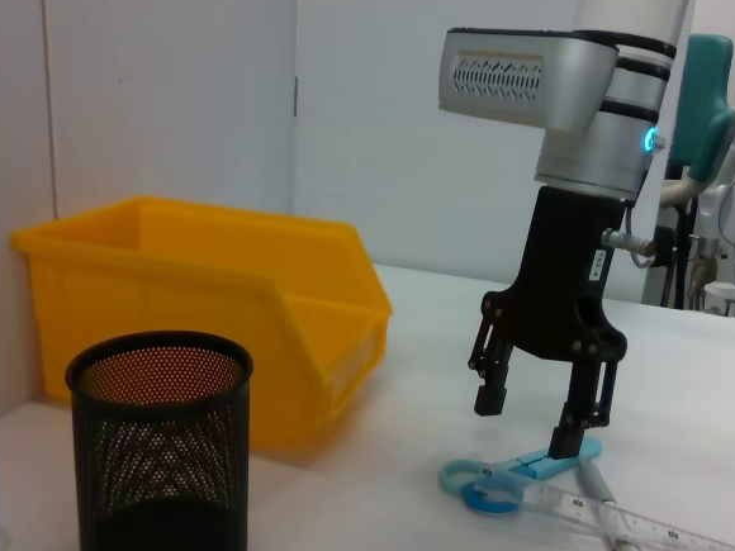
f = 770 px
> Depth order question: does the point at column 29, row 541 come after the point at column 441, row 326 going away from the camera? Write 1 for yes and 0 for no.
0
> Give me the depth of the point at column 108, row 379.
Maybe 37.6 cm.
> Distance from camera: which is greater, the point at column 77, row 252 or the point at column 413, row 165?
the point at column 413, row 165
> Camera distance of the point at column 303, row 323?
Roughly 57.8 cm.
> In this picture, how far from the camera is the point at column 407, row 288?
Roughly 81.7 cm.
